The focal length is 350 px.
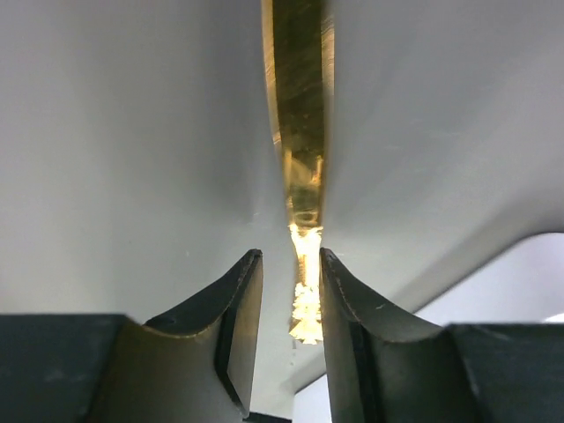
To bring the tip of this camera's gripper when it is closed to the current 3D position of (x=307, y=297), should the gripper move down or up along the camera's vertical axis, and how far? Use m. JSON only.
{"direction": "down", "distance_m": 0.029}

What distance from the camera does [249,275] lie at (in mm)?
109

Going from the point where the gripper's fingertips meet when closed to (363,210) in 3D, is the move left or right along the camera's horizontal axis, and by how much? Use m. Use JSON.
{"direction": "right", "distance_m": 0.032}

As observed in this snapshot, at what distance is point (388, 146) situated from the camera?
0.123 meters

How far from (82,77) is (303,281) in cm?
13.3

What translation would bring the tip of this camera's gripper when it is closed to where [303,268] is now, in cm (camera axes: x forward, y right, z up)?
(2.7, 0.8, -1.0)

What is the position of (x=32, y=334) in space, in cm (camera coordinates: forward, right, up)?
(3.3, -2.5, -1.2)

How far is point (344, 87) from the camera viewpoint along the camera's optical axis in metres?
0.110

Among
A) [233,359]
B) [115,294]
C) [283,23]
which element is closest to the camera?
[233,359]

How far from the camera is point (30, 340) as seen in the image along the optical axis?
0.109ft

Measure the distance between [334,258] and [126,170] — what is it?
9.4 centimetres

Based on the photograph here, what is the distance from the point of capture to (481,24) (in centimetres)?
9.3

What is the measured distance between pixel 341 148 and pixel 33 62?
11.0 centimetres

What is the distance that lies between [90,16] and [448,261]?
169 mm

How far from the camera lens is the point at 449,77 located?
0.341ft

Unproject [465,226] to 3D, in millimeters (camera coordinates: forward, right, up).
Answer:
(146, 76, -6)

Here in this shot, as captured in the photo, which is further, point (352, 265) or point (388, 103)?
point (352, 265)

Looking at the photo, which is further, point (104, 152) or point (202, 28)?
point (104, 152)

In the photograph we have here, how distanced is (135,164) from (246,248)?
0.065 m

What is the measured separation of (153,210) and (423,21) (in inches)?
5.13

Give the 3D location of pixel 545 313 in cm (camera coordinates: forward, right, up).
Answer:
(13.2, 10.1, -3.9)

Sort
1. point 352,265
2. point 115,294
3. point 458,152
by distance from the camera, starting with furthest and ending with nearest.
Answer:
point 115,294, point 352,265, point 458,152

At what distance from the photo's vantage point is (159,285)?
20.6 centimetres

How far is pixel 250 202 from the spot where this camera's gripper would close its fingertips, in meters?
0.029

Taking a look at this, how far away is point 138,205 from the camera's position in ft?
0.521

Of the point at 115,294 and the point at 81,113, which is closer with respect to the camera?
the point at 81,113

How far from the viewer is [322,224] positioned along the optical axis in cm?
15.3
